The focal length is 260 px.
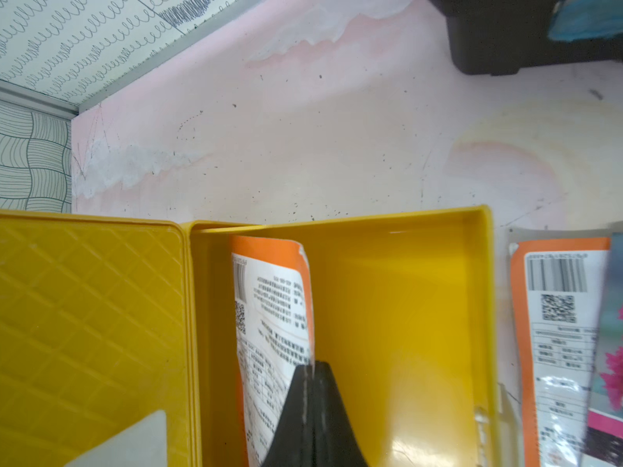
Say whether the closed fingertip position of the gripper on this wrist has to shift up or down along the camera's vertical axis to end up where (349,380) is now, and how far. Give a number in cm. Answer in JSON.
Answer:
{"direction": "down", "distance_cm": 7.0}

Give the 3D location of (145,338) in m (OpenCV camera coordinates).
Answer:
(-0.072, 0.042, 0.114)

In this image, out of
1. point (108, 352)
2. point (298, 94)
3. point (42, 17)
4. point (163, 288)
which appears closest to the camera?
point (108, 352)

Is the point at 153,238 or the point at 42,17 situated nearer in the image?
the point at 153,238

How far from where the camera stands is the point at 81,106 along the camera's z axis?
22.13 inches

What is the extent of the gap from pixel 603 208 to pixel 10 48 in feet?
2.503

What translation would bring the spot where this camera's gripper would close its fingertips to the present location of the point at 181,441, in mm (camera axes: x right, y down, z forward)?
(-61, 42, 28)

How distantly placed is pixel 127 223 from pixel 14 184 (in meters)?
0.657

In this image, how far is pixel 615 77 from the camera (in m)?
0.167

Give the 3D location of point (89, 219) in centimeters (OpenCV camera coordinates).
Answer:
(-8.5, -0.5, 10.0)

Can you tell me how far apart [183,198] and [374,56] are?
29.5 centimetres

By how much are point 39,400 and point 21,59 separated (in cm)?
63.2

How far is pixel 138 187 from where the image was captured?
1.410 feet

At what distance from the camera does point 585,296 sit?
17.0 cm

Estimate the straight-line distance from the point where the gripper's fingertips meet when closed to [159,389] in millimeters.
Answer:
73

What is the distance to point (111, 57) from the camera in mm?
441

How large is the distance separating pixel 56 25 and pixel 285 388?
56.7 cm

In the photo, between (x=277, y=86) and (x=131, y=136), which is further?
(x=131, y=136)

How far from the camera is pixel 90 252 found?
0.099 meters

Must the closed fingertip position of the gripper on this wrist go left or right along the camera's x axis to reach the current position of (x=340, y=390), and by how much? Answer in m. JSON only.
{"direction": "right", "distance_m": 0.026}

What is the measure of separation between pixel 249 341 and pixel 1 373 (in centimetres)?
8.8

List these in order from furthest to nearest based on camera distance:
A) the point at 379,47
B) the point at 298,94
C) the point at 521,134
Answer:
the point at 298,94 > the point at 379,47 > the point at 521,134

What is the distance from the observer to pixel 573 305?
0.172 meters

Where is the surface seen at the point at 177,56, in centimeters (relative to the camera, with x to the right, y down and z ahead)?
(-20.3, -24.9, 38.8)

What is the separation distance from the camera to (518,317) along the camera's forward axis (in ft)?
0.612

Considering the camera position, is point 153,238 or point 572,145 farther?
point 572,145

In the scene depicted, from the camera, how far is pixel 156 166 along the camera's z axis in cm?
40.7
